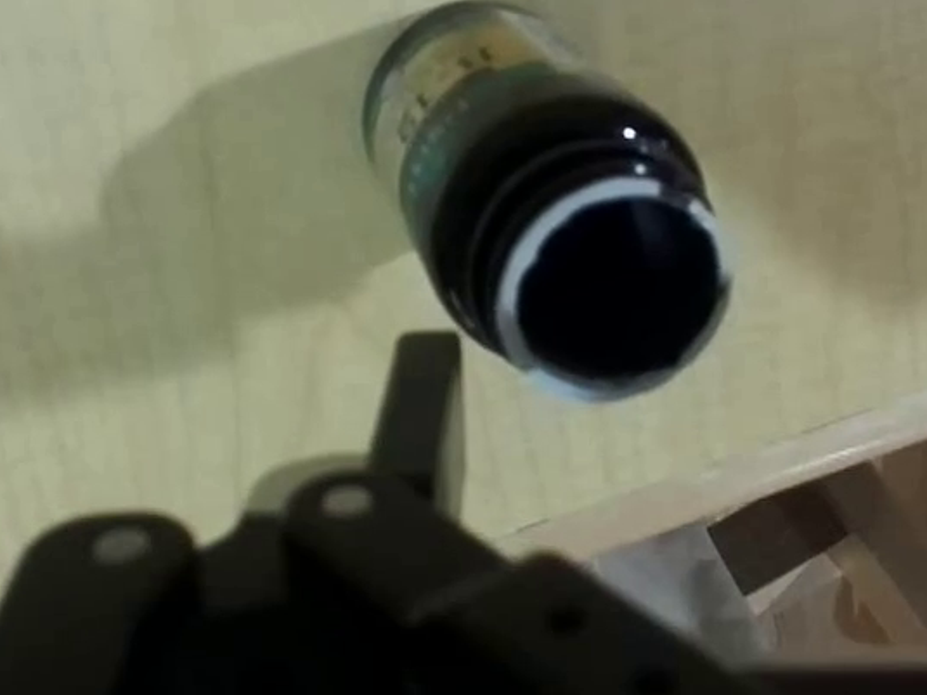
width of the bottle located at (x=532, y=165) in scene: 4.5 cm
